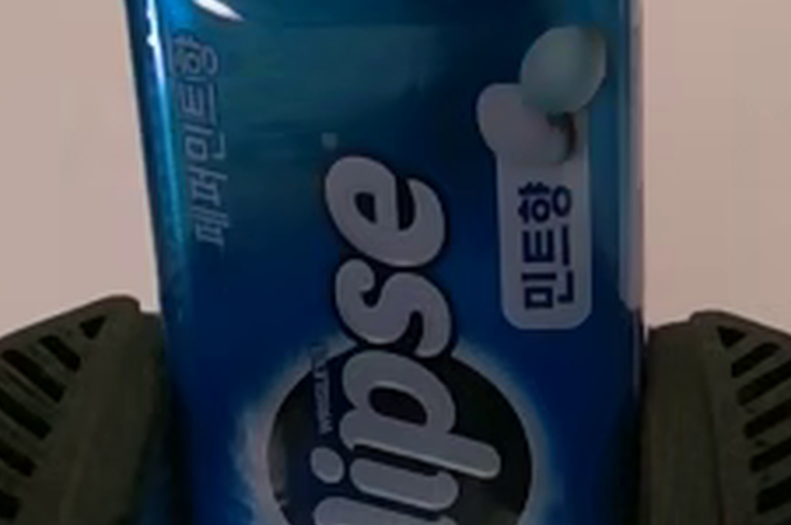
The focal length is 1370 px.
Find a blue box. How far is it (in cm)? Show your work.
Pixel: (386, 106)
Edges: (174, 378), (640, 364)
Size in pixels = √((640 − 174)² + (378 − 364)²) = 466 px
Physical size ≈ 3.7 cm
Depth = focal length × physical size ÷ size in pixels = 1370 × 3.7 ÷ 466 = 10.9 cm
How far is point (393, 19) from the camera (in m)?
0.099
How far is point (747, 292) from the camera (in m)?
0.296
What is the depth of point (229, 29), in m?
0.100
